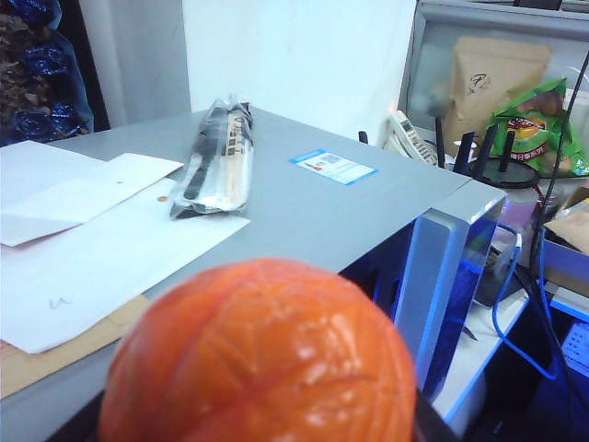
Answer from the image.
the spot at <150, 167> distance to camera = 0.32 m
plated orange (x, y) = Not visible
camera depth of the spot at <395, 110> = 1.03 m
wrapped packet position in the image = <217, 157>
